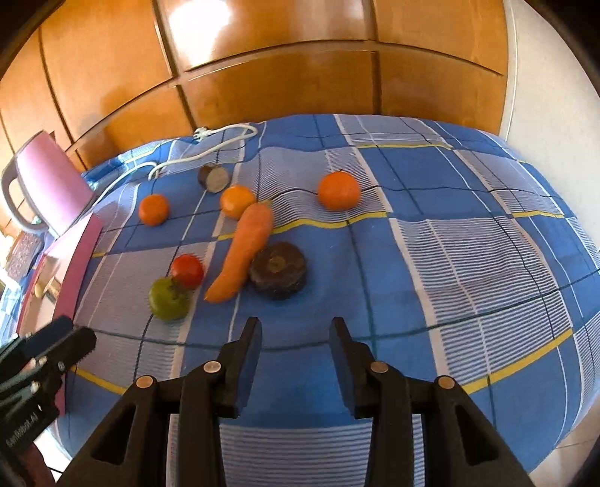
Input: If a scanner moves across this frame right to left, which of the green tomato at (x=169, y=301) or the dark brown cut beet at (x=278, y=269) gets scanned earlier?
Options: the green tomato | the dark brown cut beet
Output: the dark brown cut beet
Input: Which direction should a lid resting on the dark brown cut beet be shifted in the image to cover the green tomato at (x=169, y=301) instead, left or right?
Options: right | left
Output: left
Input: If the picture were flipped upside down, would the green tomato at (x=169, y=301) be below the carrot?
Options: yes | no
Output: no
